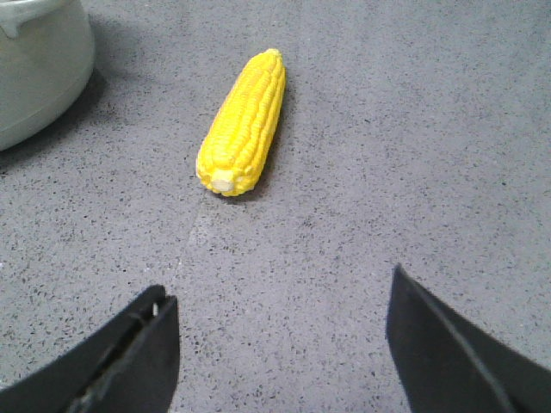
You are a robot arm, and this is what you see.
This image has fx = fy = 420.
Lining up the fingers on the pot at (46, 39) means moving them 17.6 cm left and 6.9 cm up.
With respect to the fingers, the yellow corn is located on the left.
The along-axis distance from the fingertips to the yellow corn works out to 19.7 cm.
Ignoring sideways offset, the pot is ahead of the fingertips along the tool axis by 24.6 cm.
